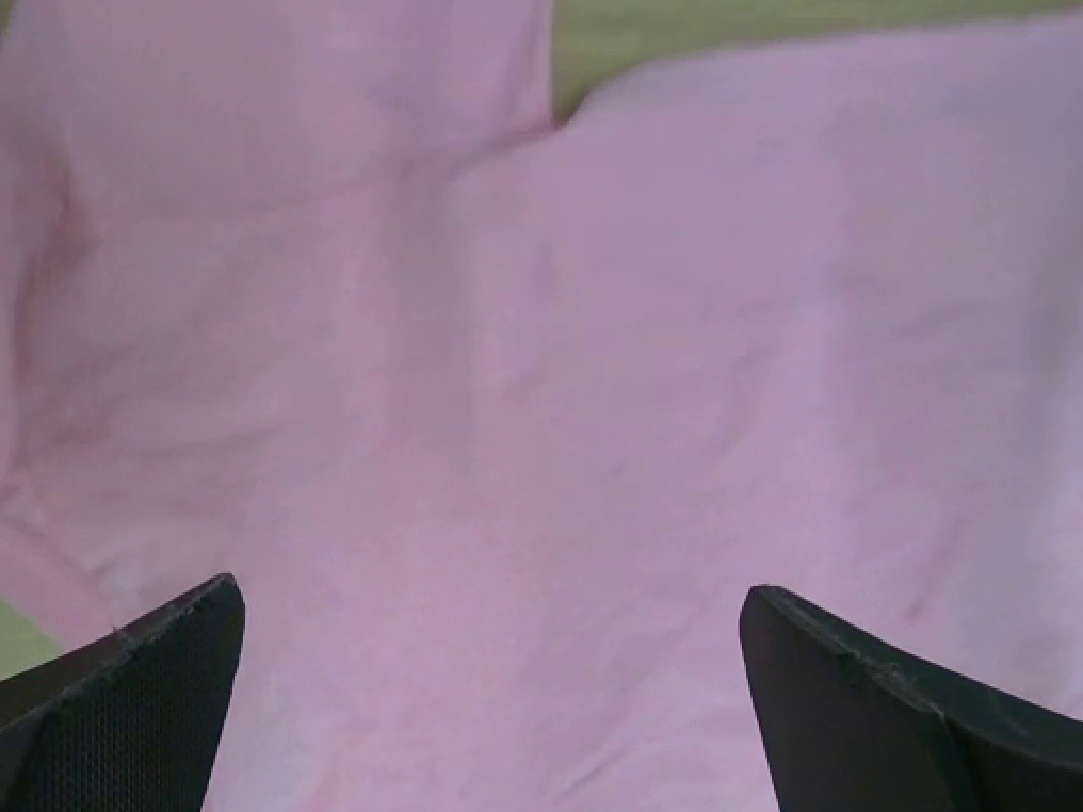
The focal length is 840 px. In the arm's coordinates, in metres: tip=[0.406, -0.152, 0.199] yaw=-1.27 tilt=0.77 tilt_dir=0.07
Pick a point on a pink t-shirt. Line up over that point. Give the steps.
Pink t-shirt: pixel (826, 320)
Where the gripper would land: (400, 480)
Error right in the image ≈ 0.192 m
Error up in the image ≈ 0.067 m
Image right, in the arm's axes = (cos(yaw), sin(yaw)) = (cos(-1.27), sin(-1.27)) = (0.296, -0.955)
Image up, in the arm's axes = (-sin(yaw), cos(yaw)) = (0.955, 0.296)
Move = error right × image right + error up × image up = 0.192 × (0.296, -0.955) + 0.067 × (0.955, 0.296) = (0.121, -0.164) m
Goal = tip + move = (0.406, -0.152) + (0.121, -0.164) = (0.527, -0.316) m
Distance to move = √(0.121² + (-0.164)²) = 0.204 m
Lined up already (within 0.02 m)? 0.204 ≥ 0.02, so no
